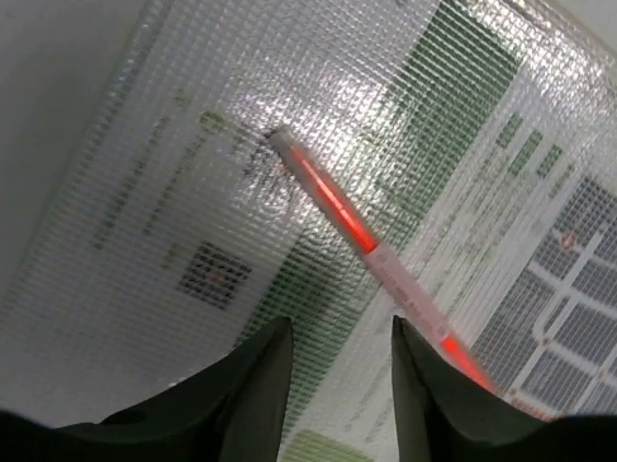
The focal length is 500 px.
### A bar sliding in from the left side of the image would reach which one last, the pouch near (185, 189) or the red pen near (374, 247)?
The red pen

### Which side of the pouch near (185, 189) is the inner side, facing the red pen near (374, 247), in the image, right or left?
Right

